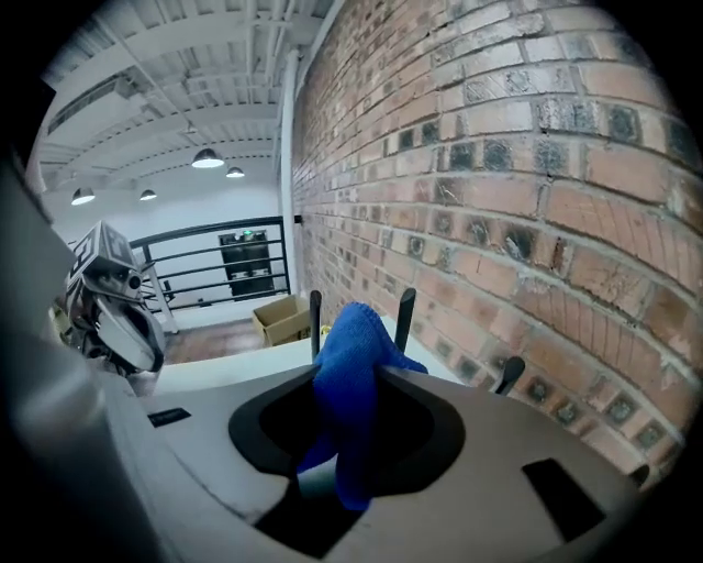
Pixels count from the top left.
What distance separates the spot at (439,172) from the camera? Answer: ~0.265 m
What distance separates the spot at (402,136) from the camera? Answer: ~0.318 m
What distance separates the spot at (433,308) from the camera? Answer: ~0.339 m
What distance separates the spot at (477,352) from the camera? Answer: ~0.248 m
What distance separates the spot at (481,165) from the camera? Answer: ~0.192 m
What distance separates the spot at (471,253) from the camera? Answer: ~0.246 m
